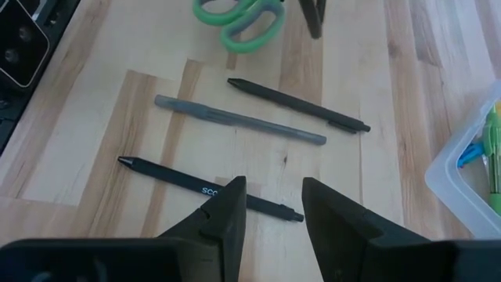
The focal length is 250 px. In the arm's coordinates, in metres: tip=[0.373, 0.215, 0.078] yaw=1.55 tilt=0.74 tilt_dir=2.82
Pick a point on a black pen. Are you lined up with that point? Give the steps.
Black pen: at (208, 189)
Spot straight below the gripper: (233, 205)
Error right in the picture ≈ -0.020 m
Error up in the picture ≈ 0.011 m
Picture right, in the arm's axes = (cos(yaw), sin(yaw)) = (cos(1.55), sin(1.55)) = (0.021, 1.000)
Picture up, in the arm's axes = (-sin(yaw), cos(yaw)) = (-1.000, 0.021)
Move = error right × picture right + error up × picture up = -0.020 × (0.021, 1.000) + 0.011 × (-1.000, 0.021) = (-0.011, -0.020) m
New position = tip + move = (0.373, 0.215) + (-0.011, -0.020) = (0.362, 0.195) m
Distance to move = √((-0.011)² + (-0.020)²) = 0.023 m
Lined up (within 0.02 m)? 0.023 ≥ 0.02, so no
